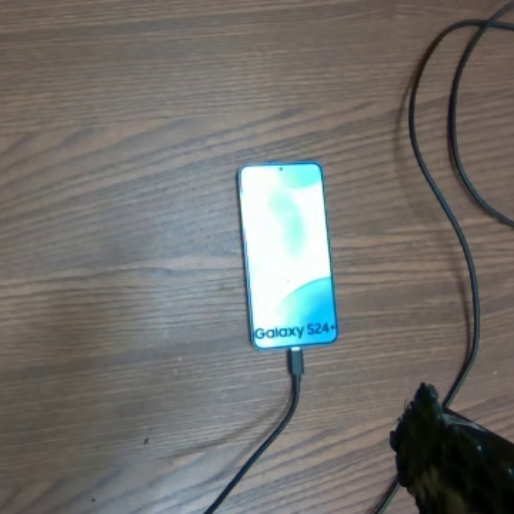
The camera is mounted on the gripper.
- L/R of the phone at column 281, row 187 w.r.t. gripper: Right.
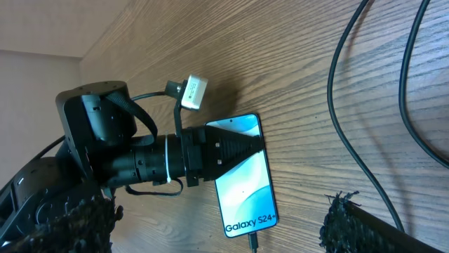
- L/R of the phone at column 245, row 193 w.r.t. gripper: Right.
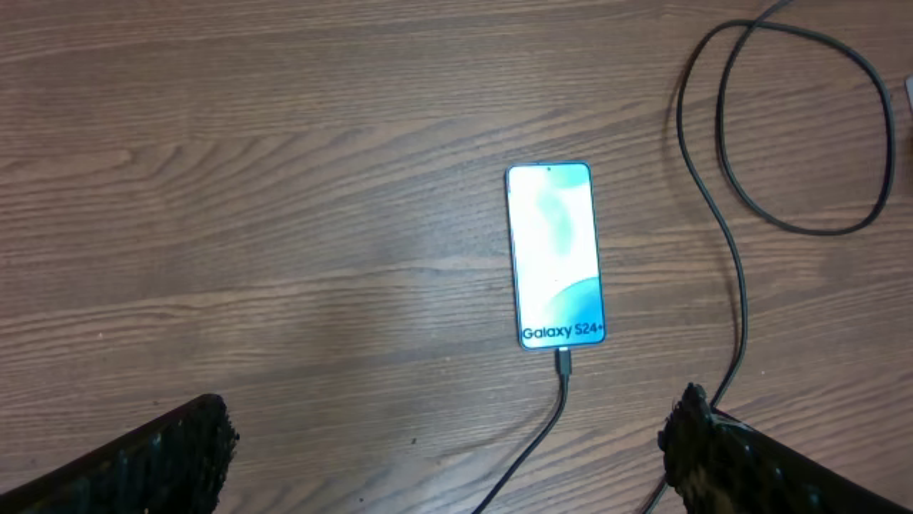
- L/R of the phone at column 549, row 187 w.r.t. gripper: Right.
